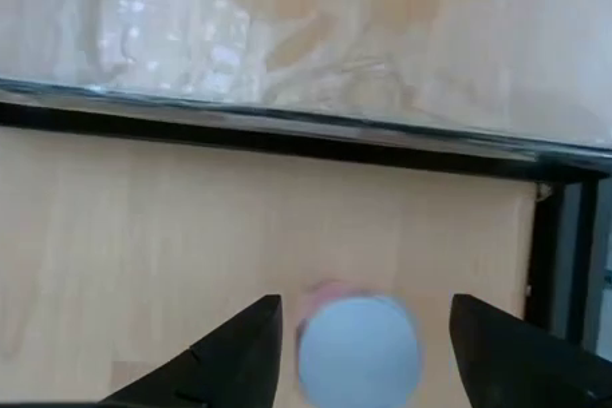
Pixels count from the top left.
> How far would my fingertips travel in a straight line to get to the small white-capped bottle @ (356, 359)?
2.0 cm.
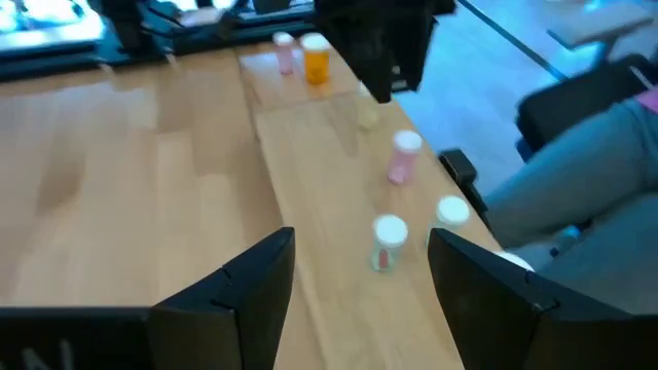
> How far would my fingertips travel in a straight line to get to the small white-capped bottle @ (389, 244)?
16.0 cm.
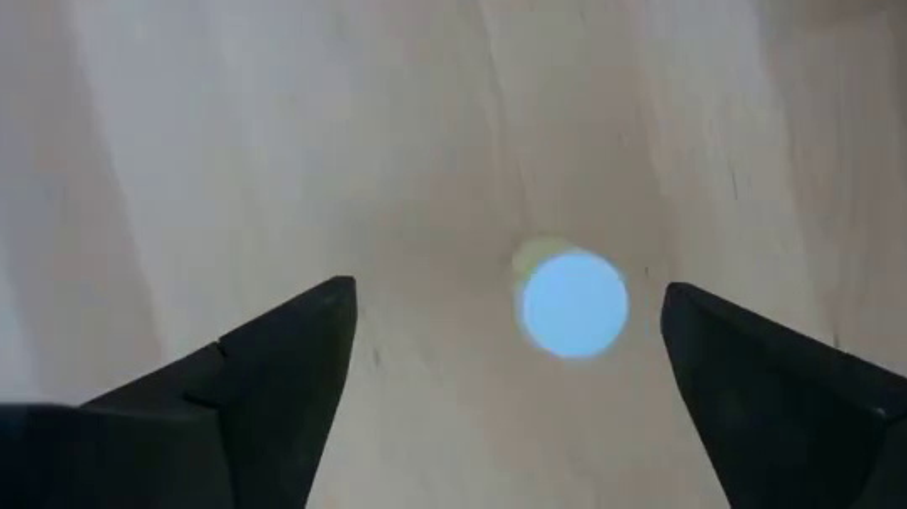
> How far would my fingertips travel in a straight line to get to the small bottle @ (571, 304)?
2.8 cm.
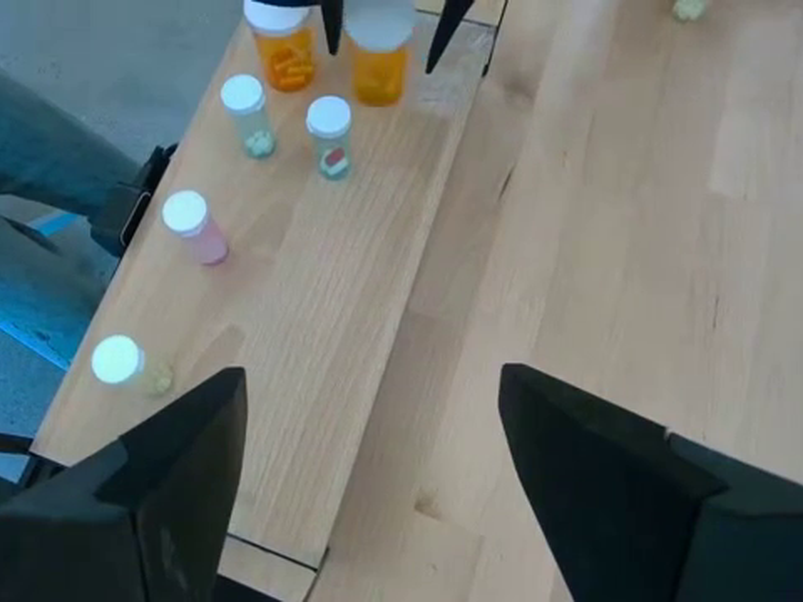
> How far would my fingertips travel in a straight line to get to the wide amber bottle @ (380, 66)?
30.5 cm.
